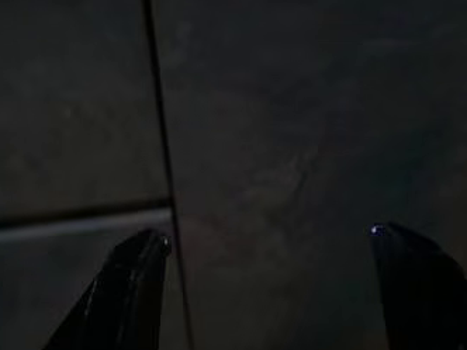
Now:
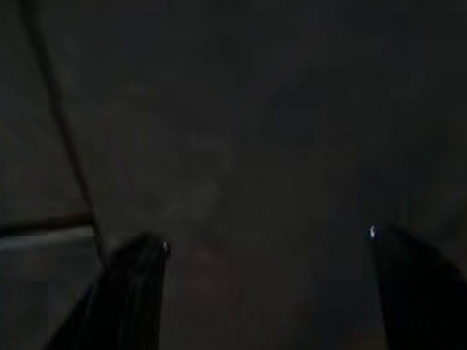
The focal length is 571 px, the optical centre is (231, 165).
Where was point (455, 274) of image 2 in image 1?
on the gripper
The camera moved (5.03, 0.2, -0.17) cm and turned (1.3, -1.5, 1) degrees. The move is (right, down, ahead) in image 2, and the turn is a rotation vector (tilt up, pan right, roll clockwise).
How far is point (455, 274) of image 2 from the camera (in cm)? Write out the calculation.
Same point in image 1: it moves with the camera, so can't triangulate
Depth ~ 8.8 cm
